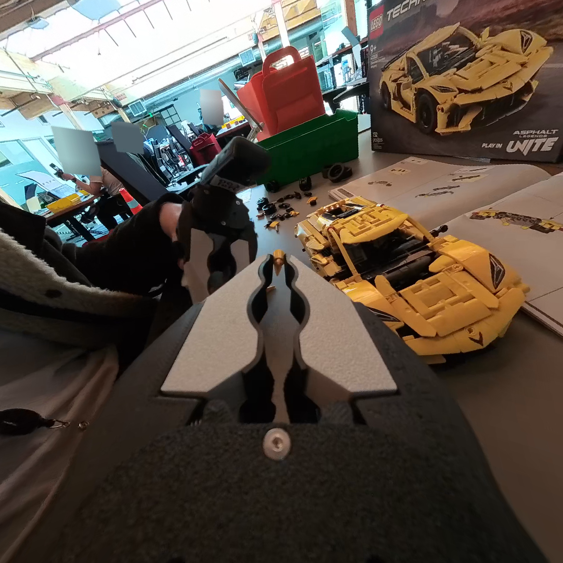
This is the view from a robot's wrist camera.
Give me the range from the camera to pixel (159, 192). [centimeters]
128.3
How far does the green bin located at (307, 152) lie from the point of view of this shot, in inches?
24.0
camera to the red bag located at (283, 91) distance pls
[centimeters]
99.2
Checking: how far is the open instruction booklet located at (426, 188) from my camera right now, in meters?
0.376
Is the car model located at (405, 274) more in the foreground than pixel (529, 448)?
No.
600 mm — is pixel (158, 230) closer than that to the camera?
Yes.
